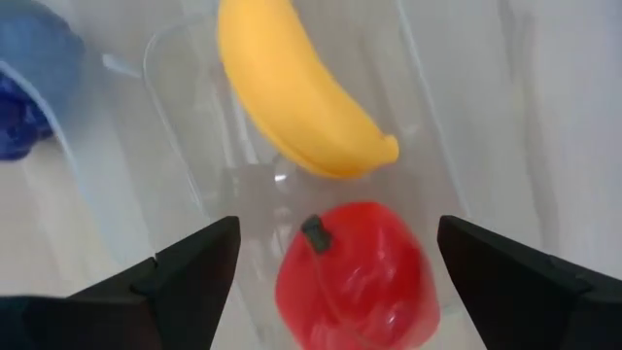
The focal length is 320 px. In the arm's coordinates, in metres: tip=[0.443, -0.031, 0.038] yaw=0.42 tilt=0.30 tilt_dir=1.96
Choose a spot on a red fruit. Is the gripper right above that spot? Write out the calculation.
Red fruit: at (355, 274)
Going straight down, the gripper lands at: (342, 232)
Gap right in the picture ≈ 0.002 m
Gap up in the picture ≈ -0.008 m
Picture right, in the arm's axes = (cos(yaw), sin(yaw)) = (cos(0.42), sin(0.42)) = (0.913, 0.408)
Picture up, in the arm's axes = (-sin(yaw), cos(yaw)) = (-0.408, 0.913)
Move = gap right · picture right + gap up · picture up = 0.002 · (0.913, 0.408) + (-0.008) · (-0.408, 0.913) = (0.005, -0.006) m
New position = tip + move = (0.443, -0.031) + (0.005, -0.006) = (0.448, -0.037) m
Length of the move = √(0.005² + (-0.006)²) = 0.008 m
Lined up (within 0.02 m)? 0.008 < 0.02, so yes
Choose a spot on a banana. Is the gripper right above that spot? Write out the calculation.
Banana: at (295, 92)
Going straight down, the gripper lands at: (342, 232)
Gap right in the picture ≈ -0.015 m
Gap up in the picture ≈ 0.047 m
Picture right, in the arm's axes = (cos(yaw), sin(yaw)) = (cos(0.42), sin(0.42)) = (0.913, 0.408)
Picture up, in the arm's axes = (-sin(yaw), cos(yaw)) = (-0.408, 0.913)
Move = gap right · picture right + gap up · picture up = -0.015 · (0.913, 0.408) + 0.047 · (-0.408, 0.913) = (-0.033, 0.037) m
New position = tip + move = (0.443, -0.031) + (-0.033, 0.037) = (0.410, 0.006) m
Length of the move = √((-0.033)² + 0.037²) = 0.050 m
Lined up (within 0.02 m)? 0.050 ≥ 0.02, so no
